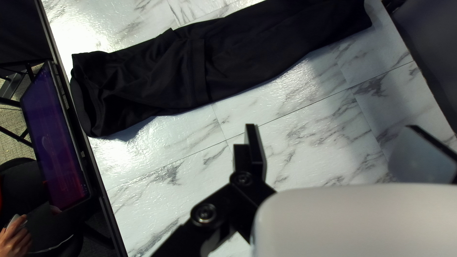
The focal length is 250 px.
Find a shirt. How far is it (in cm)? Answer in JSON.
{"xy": [238, 57], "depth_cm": 58.8}
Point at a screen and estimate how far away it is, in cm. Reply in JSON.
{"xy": [55, 138], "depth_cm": 63.5}
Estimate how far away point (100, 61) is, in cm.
57.9
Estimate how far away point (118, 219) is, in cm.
57.7
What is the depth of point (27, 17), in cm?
122.3
